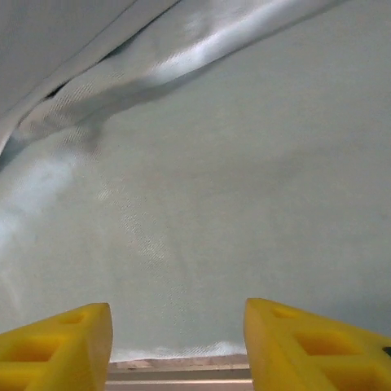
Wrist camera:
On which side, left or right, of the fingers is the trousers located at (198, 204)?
Right
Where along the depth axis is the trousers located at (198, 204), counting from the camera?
20.4 centimetres
